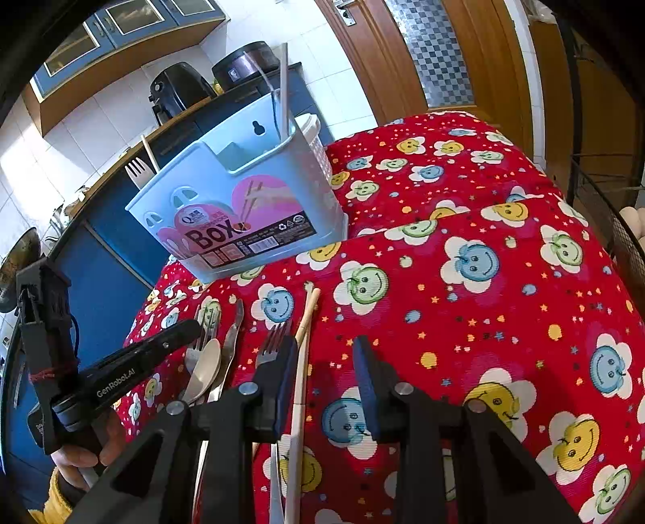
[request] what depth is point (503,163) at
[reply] approx. 18.0 centimeters
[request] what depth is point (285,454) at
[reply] approx. 11.7 centimeters
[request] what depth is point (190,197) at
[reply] approx. 16.9 centimeters
